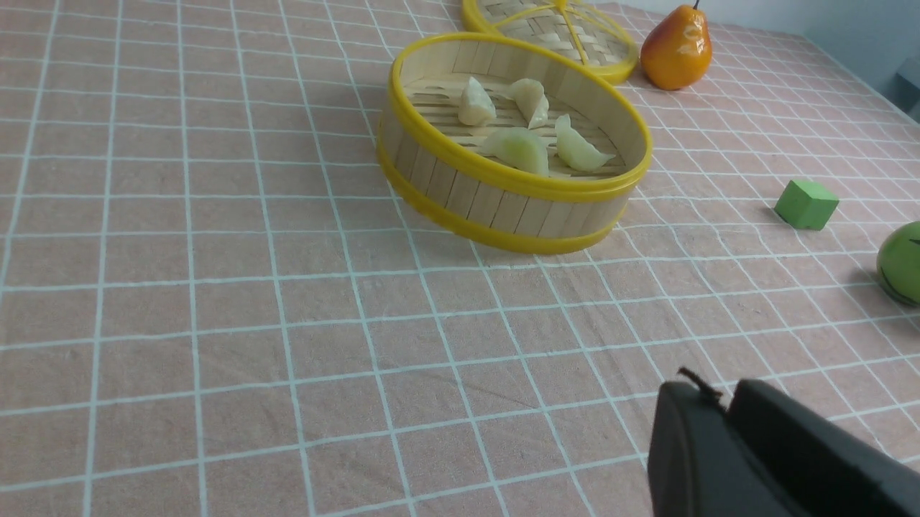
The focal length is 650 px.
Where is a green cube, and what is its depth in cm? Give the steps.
Pixel: (806, 205)
Edge pixels: (784, 190), (828, 219)
Apparent size = sqrt((828 - 784)**2 + (219 - 190)**2) = 53 px
Actual size ~ 5.1 cm
Depth = focal length * actual size / apparent size = 650 * 5.1 / 53 = 62.5 cm
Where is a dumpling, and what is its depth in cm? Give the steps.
Pixel: (576, 151)
Edge pixels: (555, 128), (599, 167)
Apparent size = sqrt((599 - 555)**2 + (167 - 128)**2) = 59 px
Actual size ~ 5.2 cm
Depth = focal length * actual size / apparent size = 650 * 5.2 / 59 = 57.3 cm
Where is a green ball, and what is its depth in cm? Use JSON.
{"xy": [899, 253], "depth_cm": 56.7}
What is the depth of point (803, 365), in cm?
51.1
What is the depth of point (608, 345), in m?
0.459
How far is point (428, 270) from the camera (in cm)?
45.8
